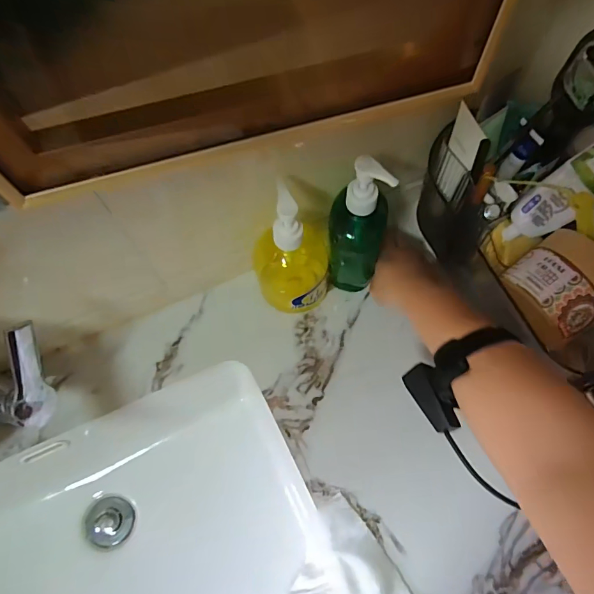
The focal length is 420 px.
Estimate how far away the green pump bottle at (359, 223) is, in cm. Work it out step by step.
Edges: (374, 158), (340, 290)
Real span ~ 14.8 cm
Span in the image = sqrt((374 - 340)**2 + (290 - 158)**2) = 136 px
Distance from the camera = focal length * real span / span in the image = 420 * 14.8 / 136 = 45.7 cm
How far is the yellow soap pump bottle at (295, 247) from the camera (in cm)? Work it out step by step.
Edges: (283, 183), (283, 312)
Real span ~ 14.0 cm
Span in the image = 312 - 183 = 129 px
Distance from the camera = focal length * real span / span in the image = 420 * 14.0 / 129 = 45.6 cm
